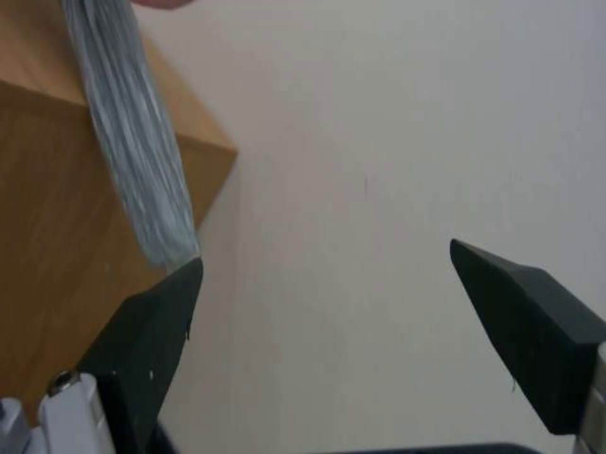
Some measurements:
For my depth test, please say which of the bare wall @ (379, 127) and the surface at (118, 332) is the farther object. The bare wall @ (379, 127)
